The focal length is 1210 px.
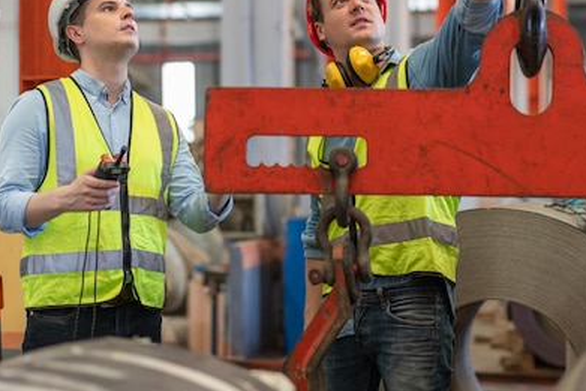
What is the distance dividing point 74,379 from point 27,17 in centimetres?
391

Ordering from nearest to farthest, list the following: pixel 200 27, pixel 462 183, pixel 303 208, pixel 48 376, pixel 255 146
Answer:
pixel 48 376
pixel 462 183
pixel 255 146
pixel 303 208
pixel 200 27

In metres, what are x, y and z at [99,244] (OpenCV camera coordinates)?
(-0.47, 0.12, 2.94)

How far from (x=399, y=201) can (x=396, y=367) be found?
376 mm

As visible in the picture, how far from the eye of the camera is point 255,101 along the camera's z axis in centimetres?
198

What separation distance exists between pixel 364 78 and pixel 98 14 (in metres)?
0.75

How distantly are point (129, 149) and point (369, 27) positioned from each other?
26.7 inches

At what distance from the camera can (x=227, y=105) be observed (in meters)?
1.98

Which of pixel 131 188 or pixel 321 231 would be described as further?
pixel 131 188

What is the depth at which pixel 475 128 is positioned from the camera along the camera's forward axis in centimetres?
198

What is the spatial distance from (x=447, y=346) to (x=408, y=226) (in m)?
0.29

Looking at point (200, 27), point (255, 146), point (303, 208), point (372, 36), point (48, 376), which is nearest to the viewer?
point (48, 376)

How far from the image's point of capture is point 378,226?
2791 millimetres

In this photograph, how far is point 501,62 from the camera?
1.97 metres

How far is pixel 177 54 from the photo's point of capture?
20388mm

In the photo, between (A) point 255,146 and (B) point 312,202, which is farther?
(A) point 255,146

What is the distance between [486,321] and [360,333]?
6506 millimetres

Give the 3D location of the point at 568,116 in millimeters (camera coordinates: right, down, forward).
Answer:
(446, -129, 1960)

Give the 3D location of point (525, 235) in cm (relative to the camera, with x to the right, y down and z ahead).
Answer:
(82, 14, 431)

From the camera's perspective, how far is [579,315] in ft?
13.6

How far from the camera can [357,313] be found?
2825mm

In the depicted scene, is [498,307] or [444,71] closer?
[444,71]

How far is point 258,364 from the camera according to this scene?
26.1 feet
